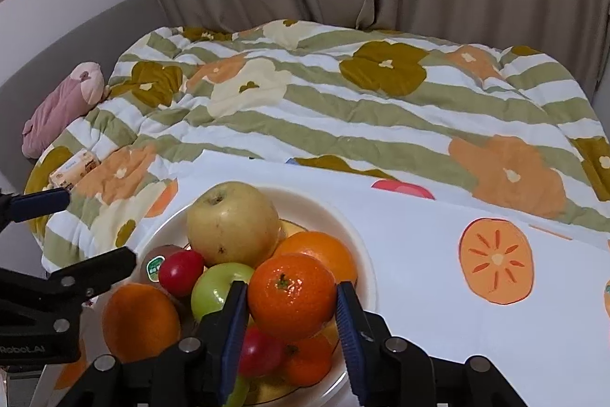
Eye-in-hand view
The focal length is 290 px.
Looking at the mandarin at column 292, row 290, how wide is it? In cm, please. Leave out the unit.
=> 3.4
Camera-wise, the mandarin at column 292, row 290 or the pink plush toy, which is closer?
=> mandarin
